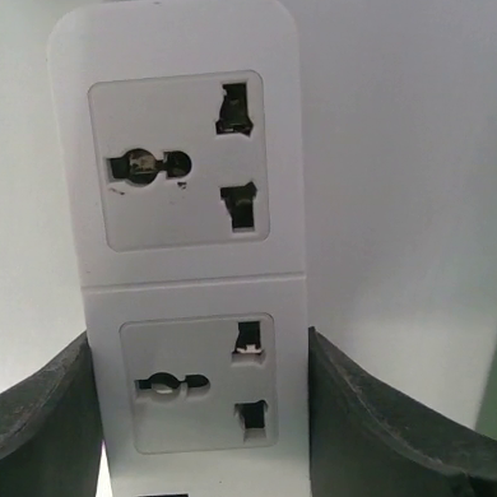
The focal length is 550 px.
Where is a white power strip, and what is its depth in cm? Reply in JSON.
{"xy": [172, 66], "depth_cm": 10.0}
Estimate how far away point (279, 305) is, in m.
0.12
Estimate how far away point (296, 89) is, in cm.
10.2
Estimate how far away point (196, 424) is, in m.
0.12
